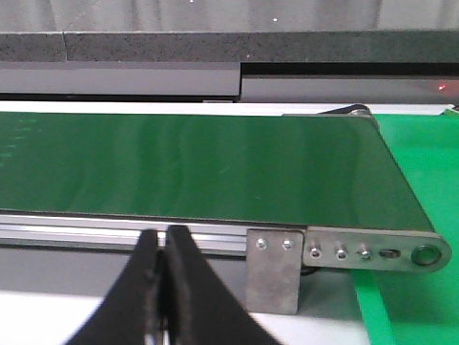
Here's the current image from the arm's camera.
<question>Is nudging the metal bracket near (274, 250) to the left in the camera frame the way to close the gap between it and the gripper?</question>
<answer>Yes</answer>
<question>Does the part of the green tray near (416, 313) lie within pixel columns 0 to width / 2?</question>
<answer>No</answer>
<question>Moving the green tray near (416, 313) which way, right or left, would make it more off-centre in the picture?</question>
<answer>Right</answer>
